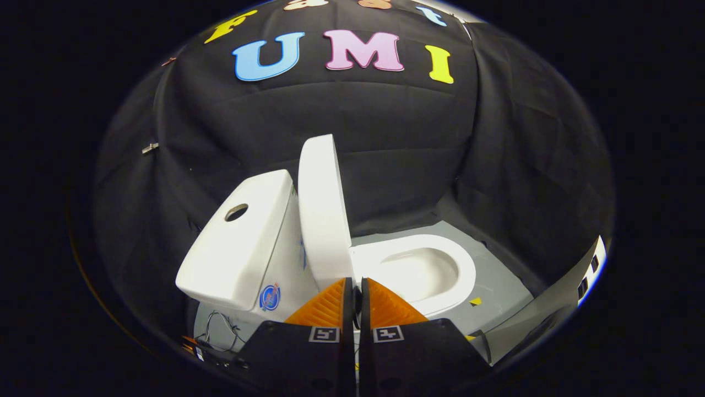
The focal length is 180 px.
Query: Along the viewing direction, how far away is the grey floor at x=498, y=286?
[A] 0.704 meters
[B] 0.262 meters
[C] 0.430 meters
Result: [A]
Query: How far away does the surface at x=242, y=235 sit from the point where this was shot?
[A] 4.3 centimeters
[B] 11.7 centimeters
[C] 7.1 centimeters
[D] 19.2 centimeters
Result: [D]
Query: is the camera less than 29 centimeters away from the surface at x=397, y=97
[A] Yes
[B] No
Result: [B]
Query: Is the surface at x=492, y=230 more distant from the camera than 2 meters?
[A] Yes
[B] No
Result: [B]
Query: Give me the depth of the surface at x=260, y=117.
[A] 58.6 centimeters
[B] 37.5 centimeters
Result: [A]
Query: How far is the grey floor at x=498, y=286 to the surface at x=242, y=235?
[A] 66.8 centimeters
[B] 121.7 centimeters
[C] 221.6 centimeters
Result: [B]
